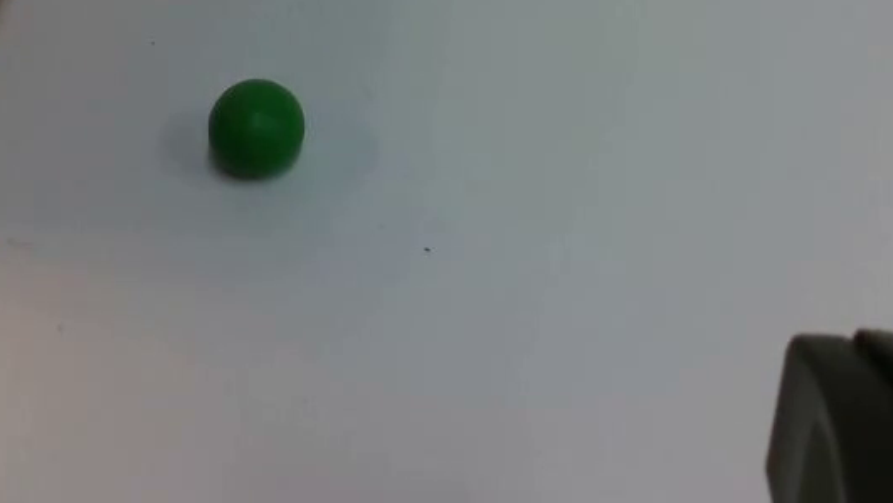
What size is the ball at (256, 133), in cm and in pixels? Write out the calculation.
Actual size ≈ 4.5 cm
Edge pixels: (256, 79), (256, 179)
Size in pixels = 179 - 79 = 100 px
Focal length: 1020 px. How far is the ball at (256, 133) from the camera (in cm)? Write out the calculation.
Distance = focal length * actual size / size in pixels = 1020 * 4.5 / 100 = 45.9 cm
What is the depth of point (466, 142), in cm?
49.6
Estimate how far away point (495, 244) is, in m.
0.457
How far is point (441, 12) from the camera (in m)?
0.556
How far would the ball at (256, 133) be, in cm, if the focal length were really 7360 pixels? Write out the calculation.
Distance = focal length * actual size / size in pixels = 7360 * 4.5 / 100 = 331.2 cm
